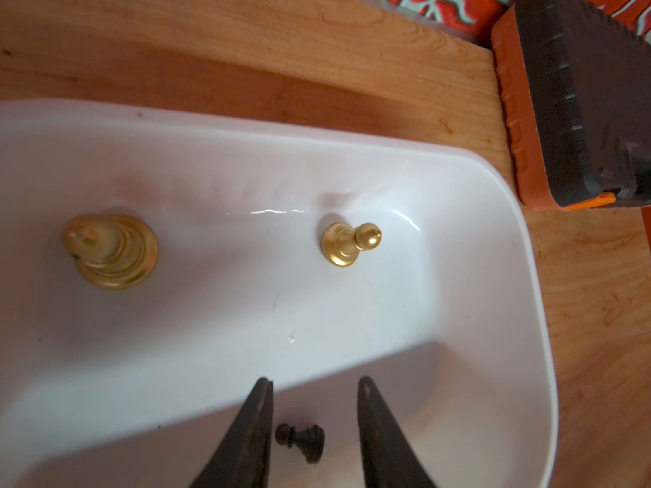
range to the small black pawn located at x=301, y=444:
140 mm.
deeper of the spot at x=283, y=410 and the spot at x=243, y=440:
The spot at x=283, y=410.
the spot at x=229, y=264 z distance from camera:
137 mm.
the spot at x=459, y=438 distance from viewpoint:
166 mm.
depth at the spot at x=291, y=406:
146 mm.
